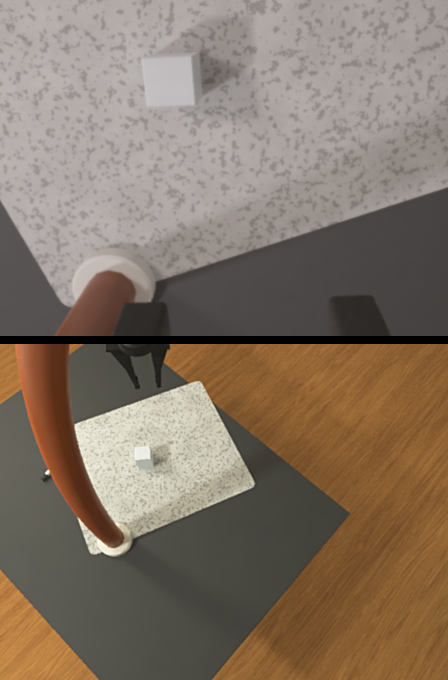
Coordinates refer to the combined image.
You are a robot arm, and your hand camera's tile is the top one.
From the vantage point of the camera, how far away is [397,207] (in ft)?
1.481

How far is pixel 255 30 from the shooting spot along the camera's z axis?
0.405m

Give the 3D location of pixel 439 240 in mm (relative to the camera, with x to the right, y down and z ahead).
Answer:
(237, 80, 461)

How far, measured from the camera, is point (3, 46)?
0.422m

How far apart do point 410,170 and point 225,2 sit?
250 mm

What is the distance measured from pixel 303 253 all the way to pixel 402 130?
169mm

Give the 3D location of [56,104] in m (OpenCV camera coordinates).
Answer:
(-0.168, -0.063, 0.436)

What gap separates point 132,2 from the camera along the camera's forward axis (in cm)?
40.3

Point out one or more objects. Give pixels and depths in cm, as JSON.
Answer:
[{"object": "block", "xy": [172, 78], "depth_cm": 36.6}]

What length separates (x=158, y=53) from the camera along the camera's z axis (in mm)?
416

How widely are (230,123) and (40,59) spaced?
0.640 ft

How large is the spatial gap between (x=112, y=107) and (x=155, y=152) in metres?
0.062

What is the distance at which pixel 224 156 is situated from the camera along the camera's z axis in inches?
17.47

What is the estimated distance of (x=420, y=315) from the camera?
491 mm

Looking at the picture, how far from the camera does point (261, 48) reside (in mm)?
409
